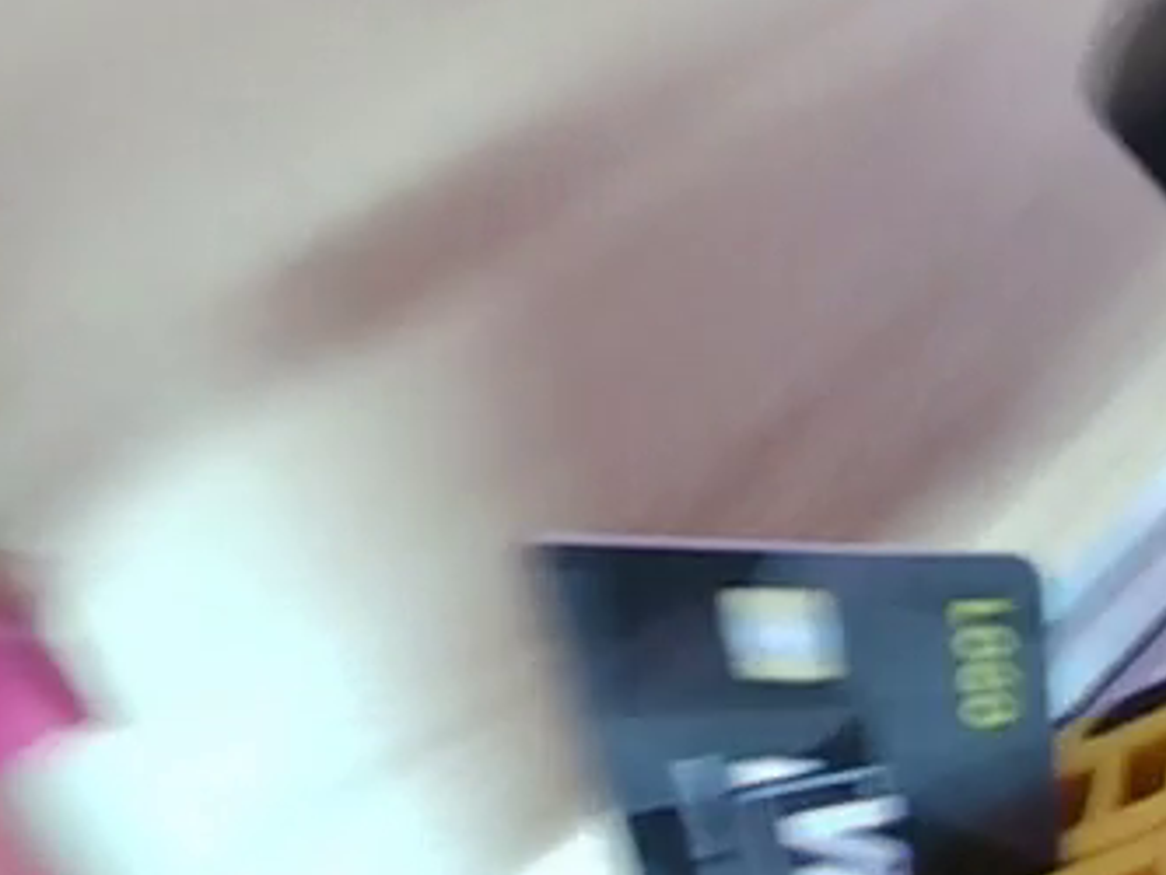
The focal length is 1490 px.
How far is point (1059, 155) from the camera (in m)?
0.282
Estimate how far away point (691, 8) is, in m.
0.245
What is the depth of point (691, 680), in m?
0.151
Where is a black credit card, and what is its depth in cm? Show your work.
Pixel: (814, 722)
Opposite edges: (593, 750), (1052, 750)
Apparent size = 1052 - 593 = 459 px
Actual size ~ 4.9 cm
Depth = focal length * actual size / apparent size = 1490 * 4.9 / 459 = 15.9 cm
